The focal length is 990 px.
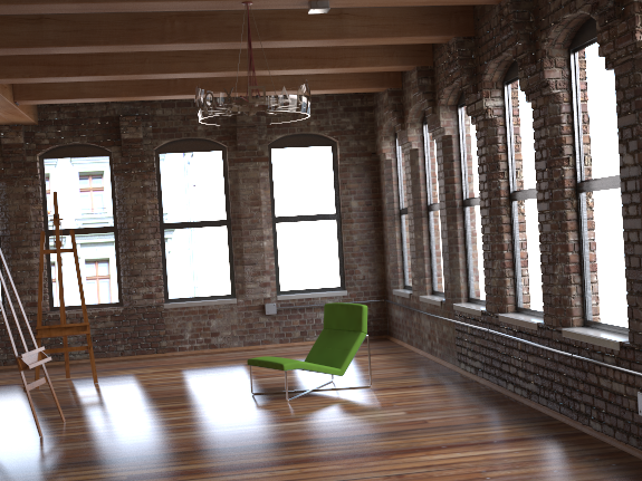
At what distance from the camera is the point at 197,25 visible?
8.30m

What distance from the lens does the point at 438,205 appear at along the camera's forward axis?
1098 cm

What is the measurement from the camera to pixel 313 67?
390 inches

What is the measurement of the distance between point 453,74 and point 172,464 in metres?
4.33

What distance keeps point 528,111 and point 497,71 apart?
55 centimetres

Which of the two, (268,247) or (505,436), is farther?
(268,247)

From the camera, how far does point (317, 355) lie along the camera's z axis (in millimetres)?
9530

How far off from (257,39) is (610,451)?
14.5 feet

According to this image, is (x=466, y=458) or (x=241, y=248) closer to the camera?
(x=466, y=458)

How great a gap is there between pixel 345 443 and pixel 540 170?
2487 millimetres

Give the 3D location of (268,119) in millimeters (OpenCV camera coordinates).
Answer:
(-386, -893, 7370)

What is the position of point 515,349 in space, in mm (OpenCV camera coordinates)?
(1619, 911, 8166)

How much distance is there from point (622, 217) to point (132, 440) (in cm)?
399

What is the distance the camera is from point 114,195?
1310 centimetres

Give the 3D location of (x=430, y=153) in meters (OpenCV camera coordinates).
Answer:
(1.26, -1.00, 11.33)

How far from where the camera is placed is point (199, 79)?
11219mm

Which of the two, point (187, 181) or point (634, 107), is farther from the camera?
point (187, 181)

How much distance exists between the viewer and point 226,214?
43.7 feet

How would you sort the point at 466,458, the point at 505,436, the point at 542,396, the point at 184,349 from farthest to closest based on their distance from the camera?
the point at 184,349
the point at 542,396
the point at 505,436
the point at 466,458

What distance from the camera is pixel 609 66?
6071 mm

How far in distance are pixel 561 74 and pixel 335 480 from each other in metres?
3.32

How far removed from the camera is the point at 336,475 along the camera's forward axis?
5998 millimetres

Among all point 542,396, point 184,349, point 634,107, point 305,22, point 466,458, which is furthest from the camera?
point 184,349
